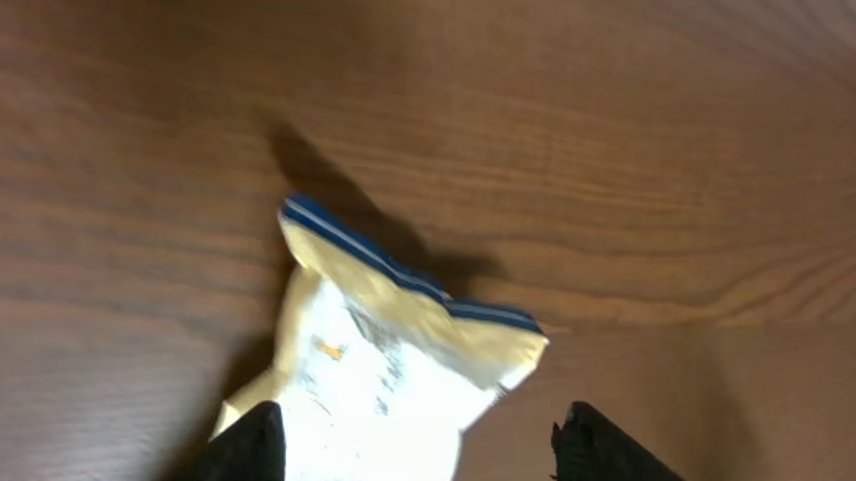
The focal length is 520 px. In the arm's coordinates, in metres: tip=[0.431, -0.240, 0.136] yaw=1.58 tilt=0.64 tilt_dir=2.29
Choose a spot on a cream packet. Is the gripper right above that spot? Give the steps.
Cream packet: pixel (399, 357)
Where the gripper would land: (291, 342)
Error right in the picture ≈ 0.033 m
Error up in the picture ≈ -0.006 m
Picture right, in the arm's axes = (cos(yaw), sin(yaw)) = (cos(1.58), sin(1.58)) = (-0.009, 1.000)
Picture up, in the arm's axes = (-sin(yaw), cos(yaw)) = (-1.000, -0.009)
Move = error right × picture right + error up × picture up = 0.033 × (-0.009, 1.000) + (-0.006) × (-1.000, -0.009) = (0.006, 0.033) m
Target = tip + move = (0.431, -0.240) + (0.006, 0.033) = (0.437, -0.207) m
Length of the move = √(0.006² + 0.033²) = 0.034 m
Lined up (within 0.02 m)? 0.034 ≥ 0.02, so no
